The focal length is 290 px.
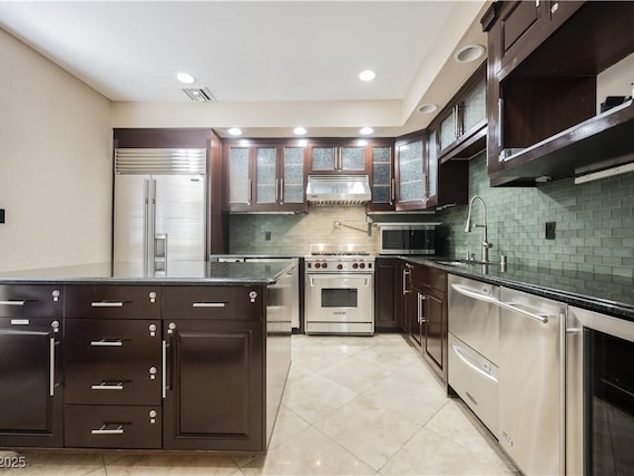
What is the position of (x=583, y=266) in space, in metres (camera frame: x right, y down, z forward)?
(1.54, 0.17, 1.64)

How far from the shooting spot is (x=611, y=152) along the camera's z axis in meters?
1.27

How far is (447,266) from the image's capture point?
2.08 m

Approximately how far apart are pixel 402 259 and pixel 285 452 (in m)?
2.22

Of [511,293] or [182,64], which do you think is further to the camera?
[182,64]

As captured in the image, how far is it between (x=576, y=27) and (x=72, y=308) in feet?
8.78

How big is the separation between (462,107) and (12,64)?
361 centimetres

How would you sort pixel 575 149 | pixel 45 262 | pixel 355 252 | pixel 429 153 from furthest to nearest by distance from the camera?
pixel 355 252
pixel 429 153
pixel 45 262
pixel 575 149

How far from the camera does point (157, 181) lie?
3.39m

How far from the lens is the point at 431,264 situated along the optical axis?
2324mm

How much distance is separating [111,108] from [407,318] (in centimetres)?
418

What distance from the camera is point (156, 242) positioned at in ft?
11.1

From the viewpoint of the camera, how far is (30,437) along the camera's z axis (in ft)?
4.77

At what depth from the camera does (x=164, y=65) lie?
8.60 ft

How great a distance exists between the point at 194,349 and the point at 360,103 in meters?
3.01

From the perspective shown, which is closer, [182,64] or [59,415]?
[59,415]

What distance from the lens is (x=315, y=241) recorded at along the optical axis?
401 centimetres

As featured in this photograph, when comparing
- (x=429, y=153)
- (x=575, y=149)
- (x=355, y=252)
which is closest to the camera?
(x=575, y=149)

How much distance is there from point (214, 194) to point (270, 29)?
1.89 metres

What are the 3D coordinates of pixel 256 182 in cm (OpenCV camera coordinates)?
(-77, -72, 368)

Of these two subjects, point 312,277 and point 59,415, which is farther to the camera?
point 312,277

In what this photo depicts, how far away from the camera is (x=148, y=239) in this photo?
336 cm

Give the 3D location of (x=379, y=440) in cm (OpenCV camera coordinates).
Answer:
(36, 117, 164)
